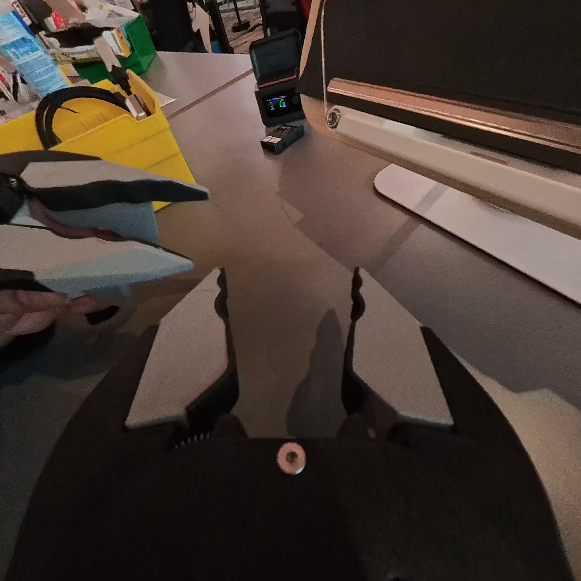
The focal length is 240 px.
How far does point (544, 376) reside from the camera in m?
0.14

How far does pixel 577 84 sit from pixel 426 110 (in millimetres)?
57

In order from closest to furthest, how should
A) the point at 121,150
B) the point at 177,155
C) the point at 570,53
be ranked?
the point at 570,53
the point at 121,150
the point at 177,155

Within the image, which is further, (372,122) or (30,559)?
(372,122)

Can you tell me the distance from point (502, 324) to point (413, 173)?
0.572ft

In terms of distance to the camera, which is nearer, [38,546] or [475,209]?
[38,546]

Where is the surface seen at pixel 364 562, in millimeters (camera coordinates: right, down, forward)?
(11, 42, 38)

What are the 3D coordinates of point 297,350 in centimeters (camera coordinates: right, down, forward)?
(0.5, 4.4, 18.0)

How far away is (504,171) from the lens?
105 mm

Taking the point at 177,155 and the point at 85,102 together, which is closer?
the point at 177,155

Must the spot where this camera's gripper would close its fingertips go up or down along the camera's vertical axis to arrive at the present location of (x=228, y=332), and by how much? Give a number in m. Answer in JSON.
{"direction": "down", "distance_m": 0.030}

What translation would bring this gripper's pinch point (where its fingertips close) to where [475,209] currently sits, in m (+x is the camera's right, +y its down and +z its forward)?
(0.162, -0.057, 0.060)

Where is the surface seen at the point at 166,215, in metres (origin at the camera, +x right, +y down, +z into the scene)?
(-0.160, -0.098, 0.315)

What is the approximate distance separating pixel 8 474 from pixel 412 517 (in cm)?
27.2

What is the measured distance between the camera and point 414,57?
0.14m

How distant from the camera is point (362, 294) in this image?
0.352ft

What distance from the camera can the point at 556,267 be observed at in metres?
0.17

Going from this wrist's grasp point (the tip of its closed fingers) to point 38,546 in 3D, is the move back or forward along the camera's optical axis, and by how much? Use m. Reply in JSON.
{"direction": "back", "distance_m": 0.111}

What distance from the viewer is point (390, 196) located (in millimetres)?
243

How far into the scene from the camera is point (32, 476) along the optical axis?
0.552 feet

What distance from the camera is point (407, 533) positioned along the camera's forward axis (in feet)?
0.13

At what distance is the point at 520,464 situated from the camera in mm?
53

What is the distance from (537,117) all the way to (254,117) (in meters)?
0.43

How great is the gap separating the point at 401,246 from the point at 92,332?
29.4cm

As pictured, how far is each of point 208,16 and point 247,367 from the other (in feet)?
13.78

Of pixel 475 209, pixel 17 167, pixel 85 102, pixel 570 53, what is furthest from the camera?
pixel 85 102

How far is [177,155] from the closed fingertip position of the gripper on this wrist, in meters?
0.25
